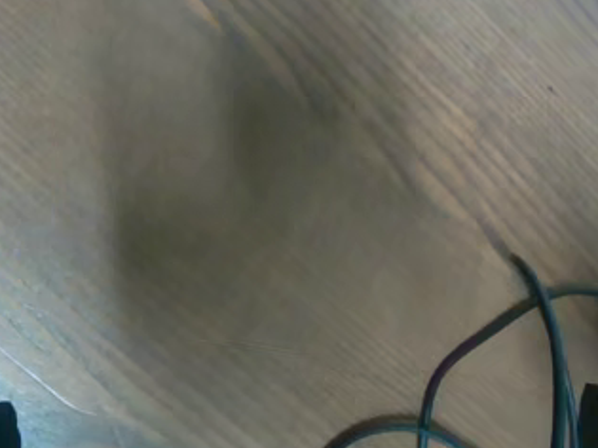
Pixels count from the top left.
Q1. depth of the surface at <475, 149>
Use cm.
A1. 37.9 cm.

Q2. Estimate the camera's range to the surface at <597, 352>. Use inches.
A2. 15.3 in.

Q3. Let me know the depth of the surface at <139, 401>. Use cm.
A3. 28.9 cm.

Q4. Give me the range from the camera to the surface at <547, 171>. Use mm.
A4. 397 mm.

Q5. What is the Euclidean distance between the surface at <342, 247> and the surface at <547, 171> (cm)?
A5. 15.7 cm.

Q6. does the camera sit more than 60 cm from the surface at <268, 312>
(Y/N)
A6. N.

